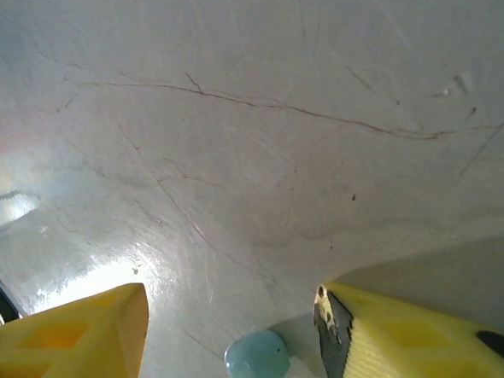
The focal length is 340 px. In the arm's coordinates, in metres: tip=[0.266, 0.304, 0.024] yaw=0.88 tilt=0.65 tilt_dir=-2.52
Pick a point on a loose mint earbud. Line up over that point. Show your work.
Loose mint earbud: at (255, 355)
Where the gripper would land: (260, 277)
Offset right in the picture ≈ 0.003 m
Offset up in the picture ≈ -0.023 m
Picture right, in the arm's axes = (cos(yaw), sin(yaw)) = (cos(0.88), sin(0.88)) = (0.637, 0.771)
Picture up, in the arm's axes = (-sin(yaw), cos(yaw)) = (-0.771, 0.637)
Move = offset right × picture right + offset up × picture up = 0.003 × (0.637, 0.771) + (-0.023) × (-0.771, 0.637) = (0.020, -0.012) m
Goal = tip + move = (0.266, 0.304) + (0.020, -0.012) = (0.286, 0.292) m
Distance to move = √(0.020² + (-0.012)²) = 0.023 m
Lined up before the move (within 0.02 m)? 0.023 ≥ 0.02, so no
